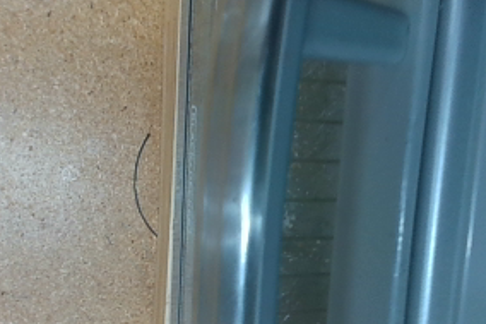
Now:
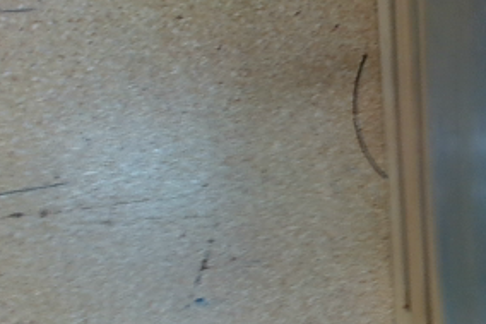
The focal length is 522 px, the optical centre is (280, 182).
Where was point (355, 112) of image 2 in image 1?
[135, 179]
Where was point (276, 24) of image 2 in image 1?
[70, 98]
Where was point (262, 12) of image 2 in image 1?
[59, 87]
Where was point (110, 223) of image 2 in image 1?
out of view
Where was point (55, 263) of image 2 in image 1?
out of view
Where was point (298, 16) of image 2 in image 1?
[91, 95]
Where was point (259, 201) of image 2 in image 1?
[34, 244]
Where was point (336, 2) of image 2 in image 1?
[126, 89]
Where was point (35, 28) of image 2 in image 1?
out of view
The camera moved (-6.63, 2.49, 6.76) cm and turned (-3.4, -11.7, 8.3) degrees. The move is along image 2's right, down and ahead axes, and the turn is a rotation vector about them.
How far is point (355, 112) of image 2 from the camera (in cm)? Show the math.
Same point in image 1: (135, 179)
Lens distortion: small
With the camera's turn undone = (135, 179) rotated by (3.4, 11.7, -8.3) degrees = (244, 161)
Shift in x = 244 - 355 = -111 px
Pixels from centre = 244 - 280 = -36 px
Depth = (focal length * move right - pixels from centre * move ahead) / shift = (522 * (-6.63) - (-36) * 6.76) / (-111) = (-3460.86 - (-243.36)) / (-111) = -3217.5 / (-111) = 29.0 cm
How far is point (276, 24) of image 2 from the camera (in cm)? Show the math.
Same point in image 1: (70, 98)
Lens distortion: small
With the camera's turn undone = (70, 98) rotated by (3.4, 11.7, -8.3) degrees = (173, 94)
Shift in x = 173 - 276 = -103 px
Pixels from centre = 173 - 280 = -107 px
Depth = (focal length * move right - pixels from centre * move ahead) / shift = (522 * (-6.63) - (-107) * 6.76) / (-103) = (-3460.86 - (-723.32)) / (-103) = -2737.54 / (-103) = 26.6 cm
